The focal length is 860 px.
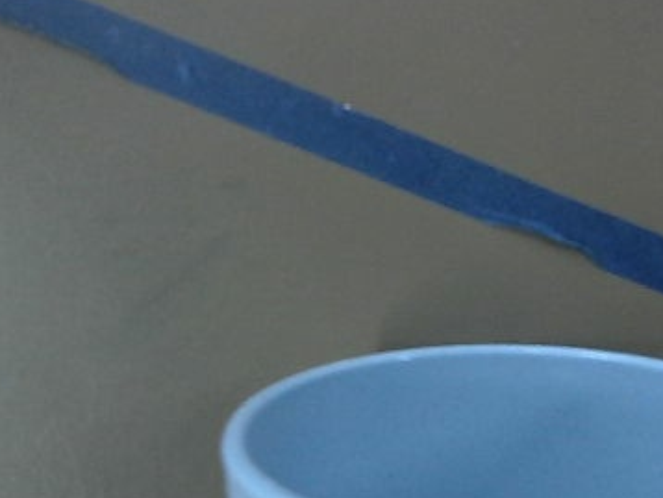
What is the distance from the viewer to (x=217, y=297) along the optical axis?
0.513 feet

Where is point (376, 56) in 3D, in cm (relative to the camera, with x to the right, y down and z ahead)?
(0.8, -3.4, 15.4)

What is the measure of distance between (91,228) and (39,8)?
38 millimetres

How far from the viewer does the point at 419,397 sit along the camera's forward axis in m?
0.15

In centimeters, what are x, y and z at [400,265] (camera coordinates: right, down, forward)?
(1.3, 0.3, 15.5)

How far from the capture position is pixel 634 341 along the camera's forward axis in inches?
6.05

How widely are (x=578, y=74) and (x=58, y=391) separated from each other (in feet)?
0.36

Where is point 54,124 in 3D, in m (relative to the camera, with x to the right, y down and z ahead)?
(-0.048, -0.021, 0.156)

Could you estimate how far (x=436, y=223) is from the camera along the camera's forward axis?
0.15m

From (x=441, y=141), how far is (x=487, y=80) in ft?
0.04

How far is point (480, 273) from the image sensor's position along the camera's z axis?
0.15 meters

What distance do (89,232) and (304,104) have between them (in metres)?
0.04

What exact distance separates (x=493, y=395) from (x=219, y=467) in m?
0.05

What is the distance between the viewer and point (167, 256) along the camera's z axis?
0.16 m

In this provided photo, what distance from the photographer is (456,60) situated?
15.3cm

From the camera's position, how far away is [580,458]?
5.79 inches

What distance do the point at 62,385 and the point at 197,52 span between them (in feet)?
0.21

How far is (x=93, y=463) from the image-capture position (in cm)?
15.8
